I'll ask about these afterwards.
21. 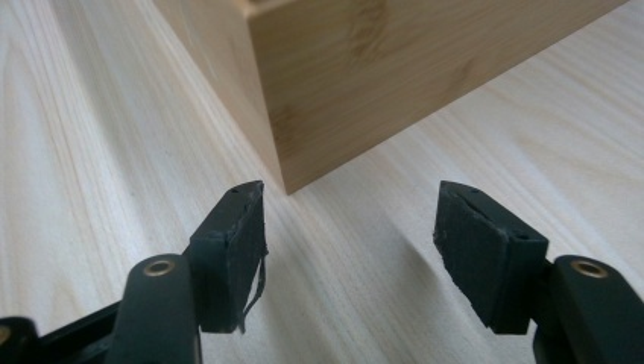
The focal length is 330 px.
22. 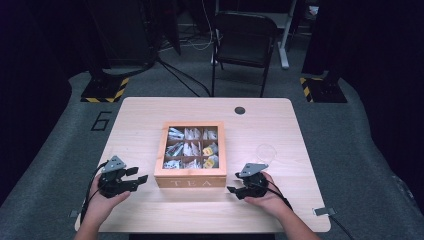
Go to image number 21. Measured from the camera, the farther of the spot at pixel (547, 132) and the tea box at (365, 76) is the spot at pixel (547, 132).
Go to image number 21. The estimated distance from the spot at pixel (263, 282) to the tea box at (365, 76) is 7.4 centimetres.
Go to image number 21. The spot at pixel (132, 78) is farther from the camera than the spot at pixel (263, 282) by 5.0 centimetres.
